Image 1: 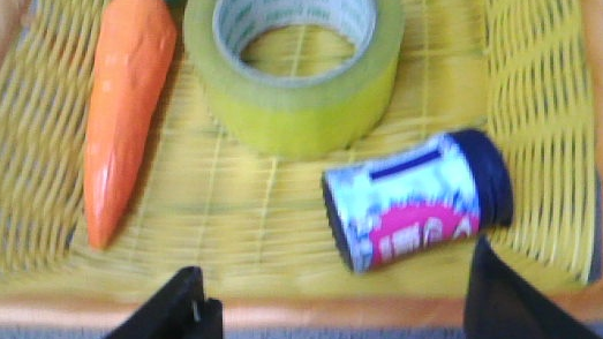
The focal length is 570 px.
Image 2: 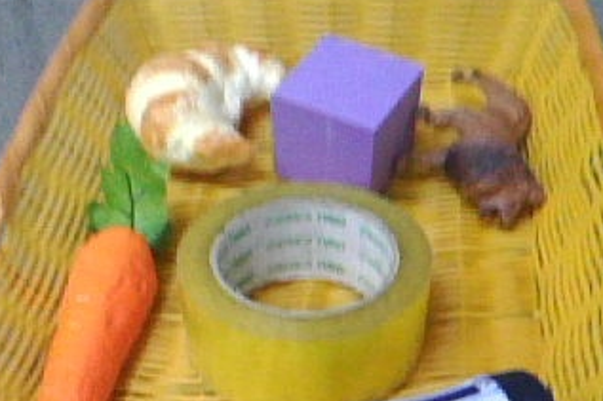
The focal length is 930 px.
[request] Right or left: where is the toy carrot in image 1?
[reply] Left.
